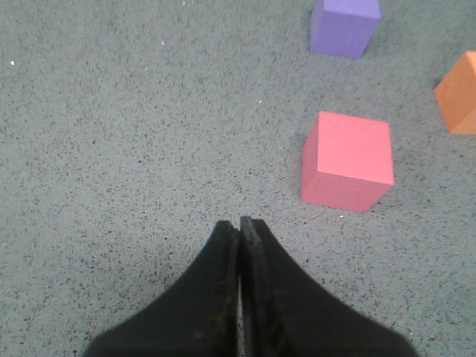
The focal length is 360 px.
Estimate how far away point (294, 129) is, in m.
0.38
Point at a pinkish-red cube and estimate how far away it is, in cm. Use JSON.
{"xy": [348, 159], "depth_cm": 29.2}
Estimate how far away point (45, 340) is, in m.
0.26
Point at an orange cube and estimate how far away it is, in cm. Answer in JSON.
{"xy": [460, 93], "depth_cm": 37.9}
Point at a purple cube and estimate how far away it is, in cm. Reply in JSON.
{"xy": [345, 26], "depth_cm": 40.2}
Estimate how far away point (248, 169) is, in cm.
34.9
